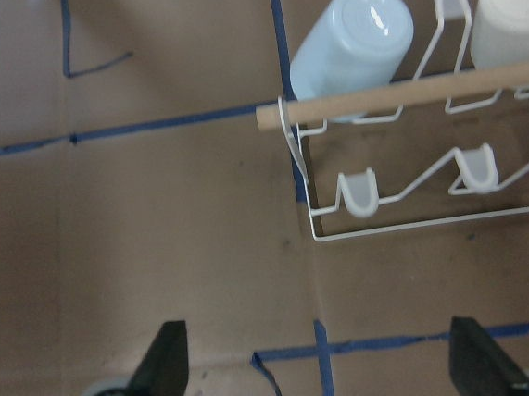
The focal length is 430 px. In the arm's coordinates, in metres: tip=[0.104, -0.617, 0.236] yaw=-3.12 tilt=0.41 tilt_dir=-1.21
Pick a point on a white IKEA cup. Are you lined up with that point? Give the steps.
White IKEA cup: pixel (353, 51)
Spot straight below the gripper: (339, 309)
Gap right in the image ~ 0.022 m
Gap up in the image ~ 0.159 m
Image right, in the arm's axes = (cos(yaw), sin(yaw)) = (cos(-3.12), sin(-3.12)) = (-1.000, -0.022)
Image up, in the arm's axes = (-sin(yaw), cos(yaw)) = (0.022, -1.000)
Move = gap right * image right + gap up * image up = 0.022 * (-1.000, -0.022) + 0.159 * (0.022, -1.000) = (-0.019, -0.159) m
Target = tip + move = (0.104, -0.617) + (-0.019, -0.159) = (0.085, -0.776) m
Distance to move = sqrt((-0.019)**2 + (-0.159)**2) = 0.160 m
Lined up (within 0.02 m)? 0.160 >= 0.02, so no
